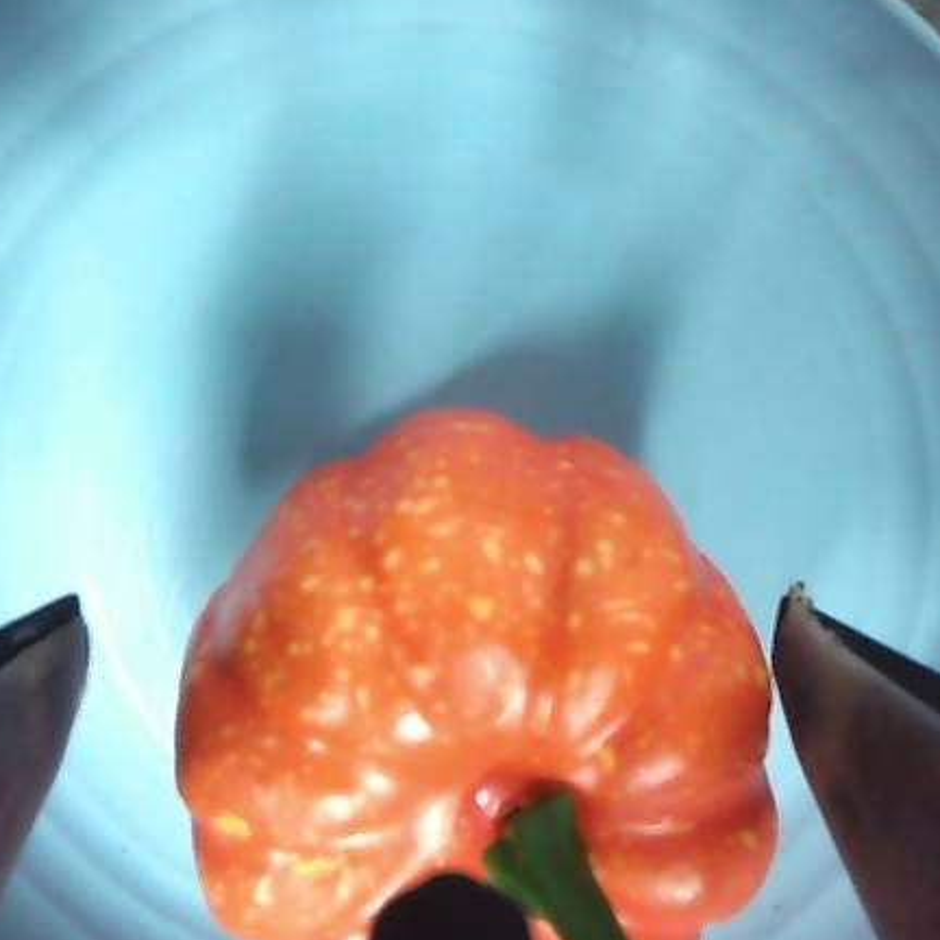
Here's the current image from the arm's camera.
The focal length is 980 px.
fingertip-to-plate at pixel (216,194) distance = 74 mm
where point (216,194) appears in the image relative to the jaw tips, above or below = above
